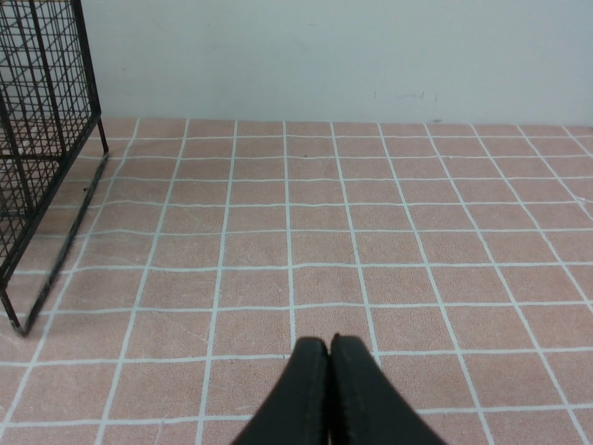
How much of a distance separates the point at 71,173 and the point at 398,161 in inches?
11.43

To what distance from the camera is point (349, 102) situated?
0.574m

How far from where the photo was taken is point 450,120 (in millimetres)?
585

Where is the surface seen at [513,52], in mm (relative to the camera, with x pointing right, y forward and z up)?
(211, 544, 165)

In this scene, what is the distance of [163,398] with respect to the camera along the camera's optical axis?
1.031 feet

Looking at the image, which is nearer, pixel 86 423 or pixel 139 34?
pixel 86 423

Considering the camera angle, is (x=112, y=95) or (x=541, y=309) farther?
(x=112, y=95)

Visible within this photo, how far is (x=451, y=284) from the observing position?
389 mm

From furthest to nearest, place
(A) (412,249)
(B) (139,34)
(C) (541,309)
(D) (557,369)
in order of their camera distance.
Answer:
(B) (139,34), (A) (412,249), (C) (541,309), (D) (557,369)

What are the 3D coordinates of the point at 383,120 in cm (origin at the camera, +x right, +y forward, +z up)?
(9.1, 58.6, 10.6)

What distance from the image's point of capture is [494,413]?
30.7 centimetres

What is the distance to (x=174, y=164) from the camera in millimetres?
512

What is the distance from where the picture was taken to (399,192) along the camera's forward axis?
0.479 metres

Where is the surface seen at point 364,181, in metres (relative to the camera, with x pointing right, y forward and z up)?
(0.060, 0.494, 0.036)

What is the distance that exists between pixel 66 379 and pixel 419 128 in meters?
0.402

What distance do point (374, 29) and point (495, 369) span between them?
0.341m

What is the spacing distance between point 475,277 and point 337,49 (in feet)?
0.883

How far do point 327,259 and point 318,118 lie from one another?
22.1 centimetres

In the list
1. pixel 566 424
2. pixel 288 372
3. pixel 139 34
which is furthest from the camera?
pixel 139 34

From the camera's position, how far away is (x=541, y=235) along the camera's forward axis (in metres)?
0.431

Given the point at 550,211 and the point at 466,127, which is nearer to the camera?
the point at 550,211

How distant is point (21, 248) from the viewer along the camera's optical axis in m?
0.351
